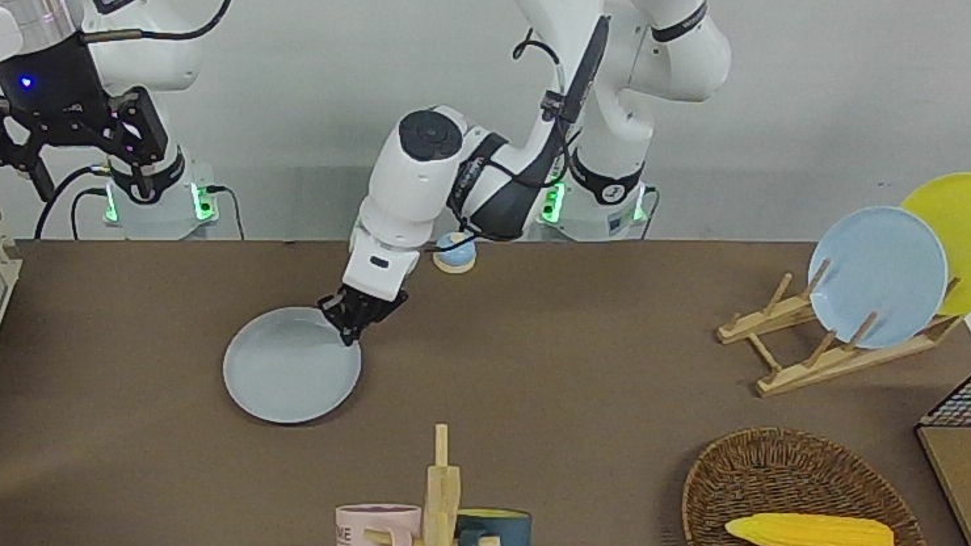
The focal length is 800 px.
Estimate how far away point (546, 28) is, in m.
0.855
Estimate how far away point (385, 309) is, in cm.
107.9
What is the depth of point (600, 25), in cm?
85.3
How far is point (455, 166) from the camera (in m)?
0.853
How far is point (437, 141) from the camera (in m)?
0.835
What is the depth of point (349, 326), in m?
1.071
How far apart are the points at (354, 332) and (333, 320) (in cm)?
6.9
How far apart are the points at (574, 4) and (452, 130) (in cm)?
18.0
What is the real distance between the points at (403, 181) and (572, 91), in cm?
21.2
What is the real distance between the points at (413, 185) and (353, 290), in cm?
19.0
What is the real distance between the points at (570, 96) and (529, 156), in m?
0.075
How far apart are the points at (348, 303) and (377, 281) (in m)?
0.115
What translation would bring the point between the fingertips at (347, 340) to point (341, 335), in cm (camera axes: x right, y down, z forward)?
-0.6, -0.6, -2.3
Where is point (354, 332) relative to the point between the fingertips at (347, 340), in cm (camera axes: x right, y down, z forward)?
1.2, -0.9, -2.2
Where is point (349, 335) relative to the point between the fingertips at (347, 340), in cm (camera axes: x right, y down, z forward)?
0.5, -0.6, -2.7
